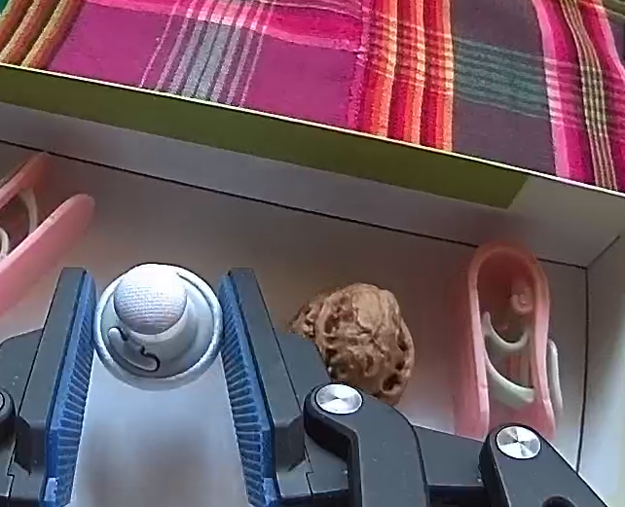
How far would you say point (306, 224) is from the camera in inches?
6.21

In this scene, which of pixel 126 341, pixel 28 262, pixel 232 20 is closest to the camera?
pixel 126 341

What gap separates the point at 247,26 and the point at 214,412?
124 mm

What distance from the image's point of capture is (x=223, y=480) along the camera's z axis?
0.421 feet

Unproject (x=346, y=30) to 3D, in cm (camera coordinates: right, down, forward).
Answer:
(1.3, -7.4, 19.3)

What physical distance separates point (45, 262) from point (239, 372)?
6.8 cm

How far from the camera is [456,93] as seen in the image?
0.618ft

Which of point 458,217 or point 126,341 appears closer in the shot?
point 126,341

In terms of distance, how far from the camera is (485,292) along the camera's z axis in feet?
0.459

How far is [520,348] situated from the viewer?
13.5 cm

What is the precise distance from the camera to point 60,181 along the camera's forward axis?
0.153 meters

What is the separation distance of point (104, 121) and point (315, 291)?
0.068m

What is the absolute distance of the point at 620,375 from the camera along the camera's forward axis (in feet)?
0.435

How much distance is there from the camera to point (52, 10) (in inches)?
7.13

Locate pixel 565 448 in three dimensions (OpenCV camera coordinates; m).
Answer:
(0.067, 0.052, 0.140)

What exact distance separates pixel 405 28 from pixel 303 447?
6.25 inches

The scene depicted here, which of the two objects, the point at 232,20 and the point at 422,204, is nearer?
the point at 422,204

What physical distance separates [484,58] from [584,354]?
0.105 meters

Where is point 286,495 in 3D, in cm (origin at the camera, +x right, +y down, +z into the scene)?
(-0.2, 3.3, 7.7)

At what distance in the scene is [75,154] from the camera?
0.499 ft

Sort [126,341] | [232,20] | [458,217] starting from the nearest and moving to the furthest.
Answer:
[126,341]
[458,217]
[232,20]

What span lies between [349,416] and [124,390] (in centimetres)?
6.8

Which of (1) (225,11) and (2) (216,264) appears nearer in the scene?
(2) (216,264)
